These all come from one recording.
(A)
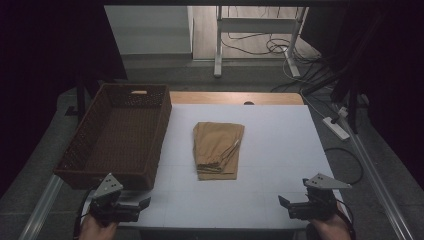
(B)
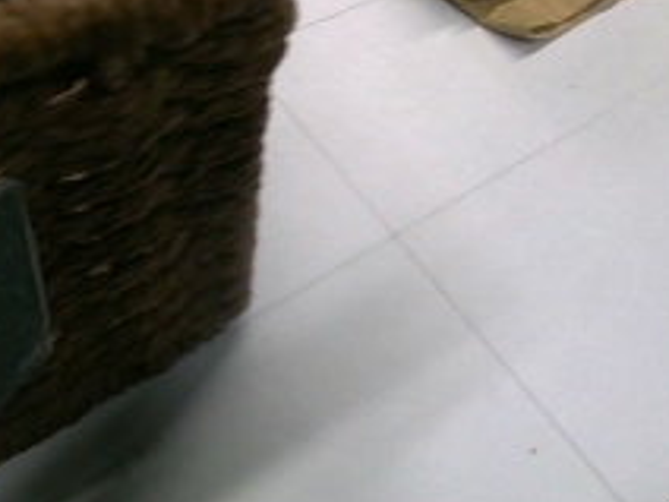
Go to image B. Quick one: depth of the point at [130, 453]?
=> About 172 millimetres.
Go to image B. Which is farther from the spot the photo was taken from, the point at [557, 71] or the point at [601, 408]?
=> It would be the point at [557, 71].
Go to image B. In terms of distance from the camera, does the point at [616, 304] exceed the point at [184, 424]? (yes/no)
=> Yes
